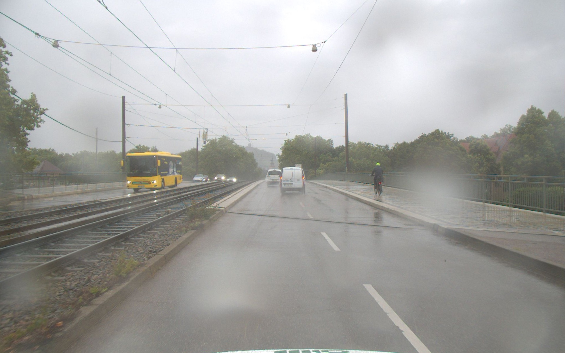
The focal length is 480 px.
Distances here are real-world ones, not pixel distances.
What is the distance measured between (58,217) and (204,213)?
243 inches

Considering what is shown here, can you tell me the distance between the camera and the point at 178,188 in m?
42.1

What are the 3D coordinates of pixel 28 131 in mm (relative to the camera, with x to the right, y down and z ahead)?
(-19138, -2993, 35219)

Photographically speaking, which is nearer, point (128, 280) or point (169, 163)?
point (128, 280)

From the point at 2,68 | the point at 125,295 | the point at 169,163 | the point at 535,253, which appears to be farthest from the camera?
the point at 169,163

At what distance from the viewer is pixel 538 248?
9.32 meters

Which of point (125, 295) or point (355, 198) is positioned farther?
point (355, 198)

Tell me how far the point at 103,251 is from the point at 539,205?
1431cm

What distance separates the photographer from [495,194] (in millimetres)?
19972

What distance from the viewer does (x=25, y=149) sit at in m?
35.8

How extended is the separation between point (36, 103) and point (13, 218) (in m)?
22.1

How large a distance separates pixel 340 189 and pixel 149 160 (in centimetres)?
1619

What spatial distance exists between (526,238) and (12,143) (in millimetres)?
34970

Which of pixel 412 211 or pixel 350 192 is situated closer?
pixel 412 211

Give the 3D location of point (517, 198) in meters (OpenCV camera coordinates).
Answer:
(8.80, 0.90, 18.17)

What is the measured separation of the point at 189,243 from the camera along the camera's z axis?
406 inches

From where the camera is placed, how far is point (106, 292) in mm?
5630

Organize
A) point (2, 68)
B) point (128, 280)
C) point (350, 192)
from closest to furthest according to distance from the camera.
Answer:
point (128, 280) < point (350, 192) < point (2, 68)

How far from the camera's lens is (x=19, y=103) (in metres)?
31.4

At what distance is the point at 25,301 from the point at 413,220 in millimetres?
12559

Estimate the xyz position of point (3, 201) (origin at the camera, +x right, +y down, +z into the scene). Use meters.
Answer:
(-16.37, 1.50, 27.37)

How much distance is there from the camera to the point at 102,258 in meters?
8.60

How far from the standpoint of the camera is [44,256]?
9081 millimetres
